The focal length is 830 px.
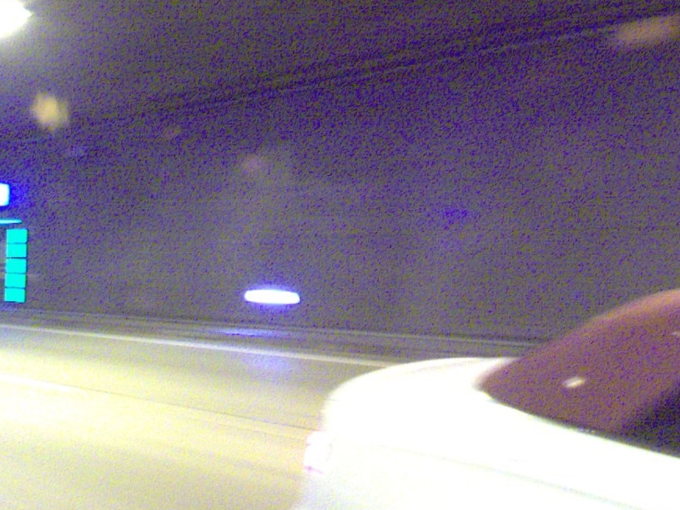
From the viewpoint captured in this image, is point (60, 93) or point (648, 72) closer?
point (648, 72)

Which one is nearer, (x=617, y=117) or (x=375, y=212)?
(x=617, y=117)

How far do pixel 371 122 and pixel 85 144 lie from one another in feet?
27.4

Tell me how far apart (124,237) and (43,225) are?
3.33 m

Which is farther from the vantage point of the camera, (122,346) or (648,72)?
(122,346)

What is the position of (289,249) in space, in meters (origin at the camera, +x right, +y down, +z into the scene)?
(-0.87, -0.10, 14.42)

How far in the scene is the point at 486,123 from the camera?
11955mm

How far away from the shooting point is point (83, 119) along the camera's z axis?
18.1m

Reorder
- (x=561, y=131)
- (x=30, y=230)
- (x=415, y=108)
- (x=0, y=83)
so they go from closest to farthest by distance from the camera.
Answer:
(x=561, y=131)
(x=415, y=108)
(x=0, y=83)
(x=30, y=230)

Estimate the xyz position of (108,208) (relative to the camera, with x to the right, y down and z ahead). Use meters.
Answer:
(-5.04, -0.99, 18.13)

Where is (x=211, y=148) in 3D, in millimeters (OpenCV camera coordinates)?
(-2457, -1986, 15930)

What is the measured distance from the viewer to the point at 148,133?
679 inches

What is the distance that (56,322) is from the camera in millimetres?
19264

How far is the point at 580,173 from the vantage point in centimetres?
1095

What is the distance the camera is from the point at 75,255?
1891cm

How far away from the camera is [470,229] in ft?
39.5

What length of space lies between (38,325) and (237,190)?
250 inches

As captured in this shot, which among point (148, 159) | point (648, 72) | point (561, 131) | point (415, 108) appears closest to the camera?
point (648, 72)

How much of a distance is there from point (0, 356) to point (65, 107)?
246 inches

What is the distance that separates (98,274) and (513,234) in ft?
33.8

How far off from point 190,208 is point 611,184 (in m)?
8.54

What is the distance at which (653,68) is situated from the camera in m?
10.3

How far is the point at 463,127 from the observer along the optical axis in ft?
40.0
